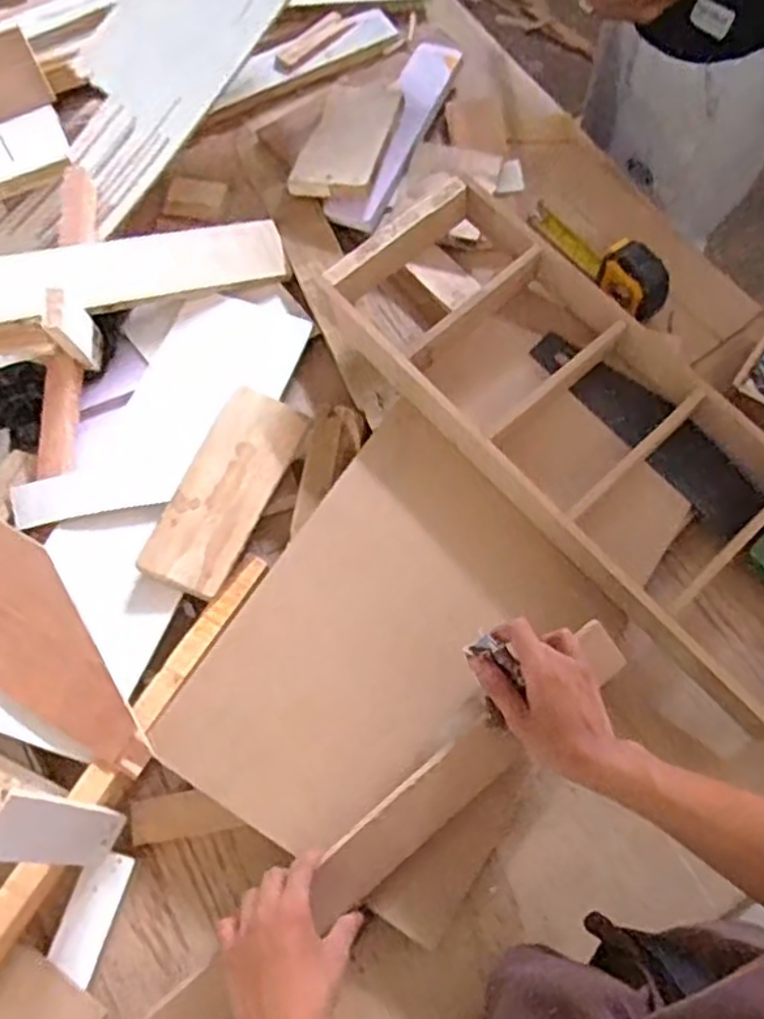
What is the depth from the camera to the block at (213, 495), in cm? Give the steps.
Edge pixels: (277, 401), (172, 585)
True span parallel to the image plane ≈ 21.3 cm
Span in the image = √((277 − 172)² + (585 − 401)²) = 212 px
Focal length ≈ 770 px
Depth = focal length × true span ÷ span in the image = 770 × 21.3 ÷ 212 = 77.4 cm
